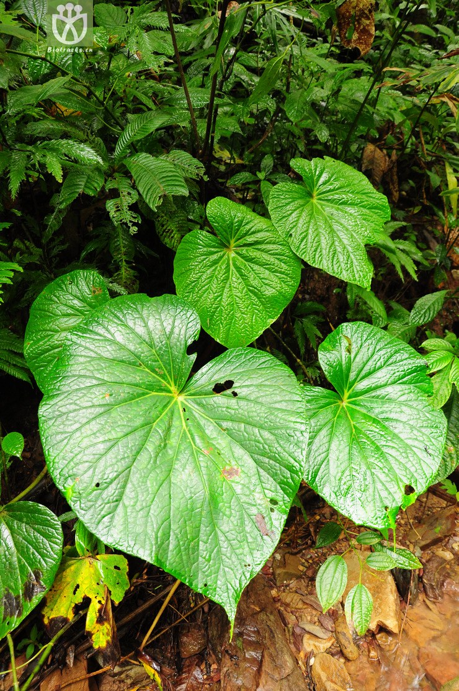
### Which is farther away in this picture, the yellowing leaf located at (98,593) or the large heart-shaped green leaf located at (175,444)?
yellowing leaf

### From the viewpoint of this shot, is the vine stem located at (159,613) under 40 inches away? Write 1 for yes and 0 for no.
1

### The spot at (54,335) — depth, in inches?
21.1

### Seen from the camera, which is farther off, the spot at (56,456) or the spot at (351,10)?
spot at (351,10)

### From where this photo was taken, how far away is the spot at (355,26), in inches?
23.0

